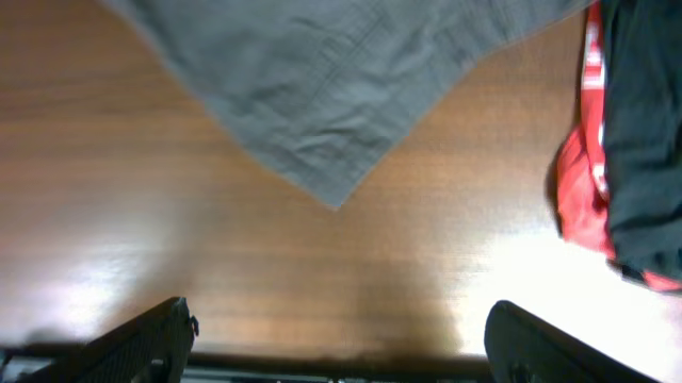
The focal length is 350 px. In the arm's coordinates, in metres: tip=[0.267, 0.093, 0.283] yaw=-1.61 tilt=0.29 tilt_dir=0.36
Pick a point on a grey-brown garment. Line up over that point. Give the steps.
Grey-brown garment: at (318, 73)
Spot straight below the gripper: (370, 181)
Offset right in the picture: about -0.058 m
Offset up in the picture: about 0.115 m
Picture right, in the arm's axes = (cos(yaw), sin(yaw)) = (cos(-1.61), sin(-1.61)) = (-0.039, -0.999)
Picture up, in the arm's axes = (-sin(yaw), cos(yaw)) = (0.999, -0.039)
Move = offset right * picture right + offset up * picture up = -0.058 * (-0.039, -0.999) + 0.115 * (0.999, -0.039) = (0.117, 0.053) m
Goal = tip + move = (0.267, 0.093) + (0.117, 0.053) = (0.384, 0.146) m
Length of the move = sqrt(0.117^2 + 0.053^2) = 0.128 m
Already lined up (within 0.02 m)? 0.128 >= 0.02, so no
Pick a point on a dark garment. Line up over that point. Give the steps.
Dark garment: at (643, 22)
Spot straight below the gripper: (370, 181)
Offset right in the picture: about 0.237 m
Offset up in the picture: about 0.149 m
Picture right, in the arm's axes = (cos(yaw), sin(yaw)) = (cos(-1.61), sin(-1.61)) = (-0.039, -0.999)
Picture up, in the arm's axes = (-sin(yaw), cos(yaw)) = (0.999, -0.039)
Move = offset right * picture right + offset up * picture up = 0.237 * (-0.039, -0.999) + 0.149 * (0.999, -0.039) = (0.140, -0.243) m
Goal = tip + move = (0.267, 0.093) + (0.140, -0.243) = (0.407, -0.150) m
Length of the move = sqrt(0.140^2 + (-0.243)^2) = 0.280 m
Already lined up (within 0.02 m)? 0.280 >= 0.02, so no
